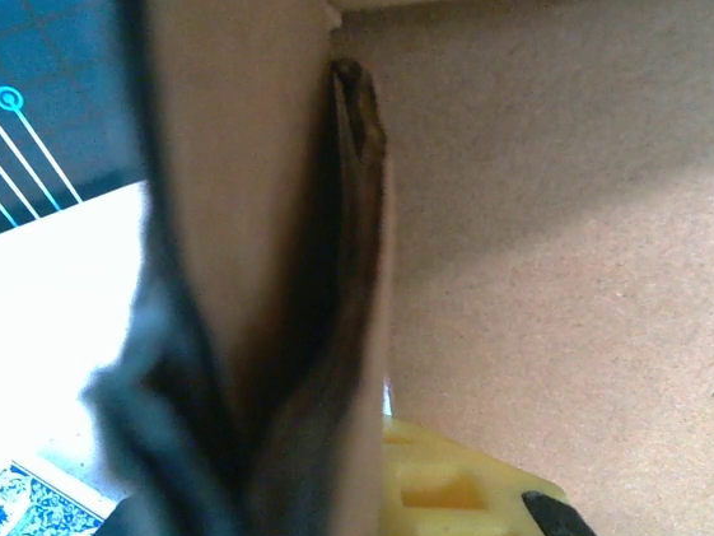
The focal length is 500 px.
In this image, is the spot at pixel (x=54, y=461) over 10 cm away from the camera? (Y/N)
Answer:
Y
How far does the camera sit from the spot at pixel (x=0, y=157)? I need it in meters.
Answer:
0.363 m
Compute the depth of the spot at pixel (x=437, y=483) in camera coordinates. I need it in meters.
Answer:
0.071 m
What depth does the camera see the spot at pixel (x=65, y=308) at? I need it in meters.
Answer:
0.296 m
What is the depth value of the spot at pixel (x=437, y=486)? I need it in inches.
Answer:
2.8 in
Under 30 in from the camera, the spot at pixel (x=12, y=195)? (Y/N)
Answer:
Y
